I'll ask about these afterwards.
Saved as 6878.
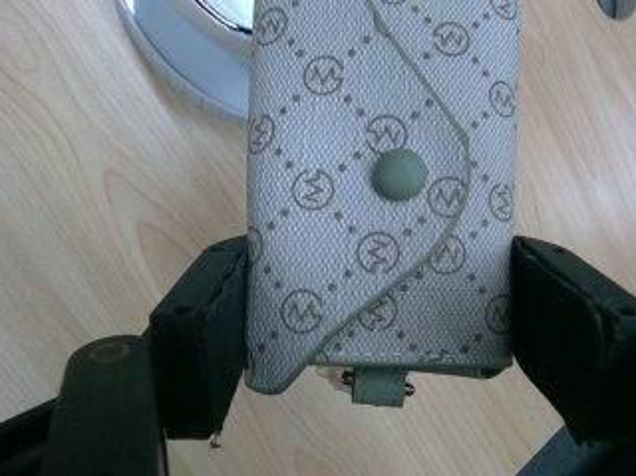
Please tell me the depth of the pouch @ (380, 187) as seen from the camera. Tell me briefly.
That's 8.4 cm.
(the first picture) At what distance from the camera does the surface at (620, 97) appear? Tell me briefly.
It's roughly 31.6 cm from the lens.
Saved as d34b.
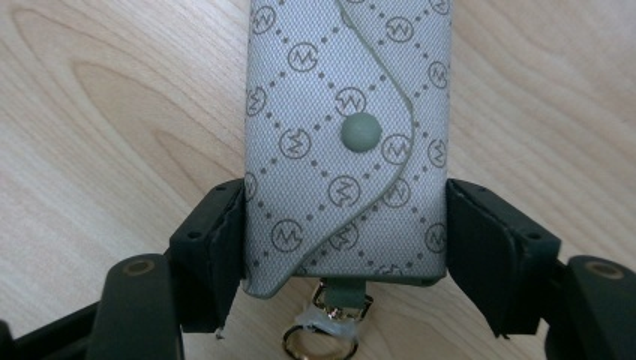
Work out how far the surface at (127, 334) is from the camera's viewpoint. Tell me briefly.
4.9 cm, roughly.
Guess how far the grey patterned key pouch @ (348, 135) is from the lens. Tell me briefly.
Looks like 8.2 cm.
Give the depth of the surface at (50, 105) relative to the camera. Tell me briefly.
11.9 cm.
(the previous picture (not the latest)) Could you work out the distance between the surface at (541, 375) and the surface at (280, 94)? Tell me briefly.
Around 7.4 cm.
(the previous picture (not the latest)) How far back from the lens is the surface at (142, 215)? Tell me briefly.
It's about 21.4 cm away.
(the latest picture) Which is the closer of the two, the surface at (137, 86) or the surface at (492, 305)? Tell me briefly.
It's the surface at (492, 305).
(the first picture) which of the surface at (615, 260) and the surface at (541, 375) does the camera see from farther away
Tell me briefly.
The surface at (615, 260) lies farther out.
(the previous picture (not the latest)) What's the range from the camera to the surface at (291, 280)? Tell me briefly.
Somewhere near 8.5 cm.
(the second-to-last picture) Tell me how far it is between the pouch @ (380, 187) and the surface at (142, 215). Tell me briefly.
Around 16.3 cm.
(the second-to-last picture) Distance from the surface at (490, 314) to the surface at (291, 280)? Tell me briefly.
Estimated: 4.0 cm.
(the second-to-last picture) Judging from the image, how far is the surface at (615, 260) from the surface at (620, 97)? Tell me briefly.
My estimate is 12.5 cm.
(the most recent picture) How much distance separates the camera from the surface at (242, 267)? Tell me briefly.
I'd estimate 8.7 cm.
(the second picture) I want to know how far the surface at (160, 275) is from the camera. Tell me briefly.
6.2 cm from the camera.
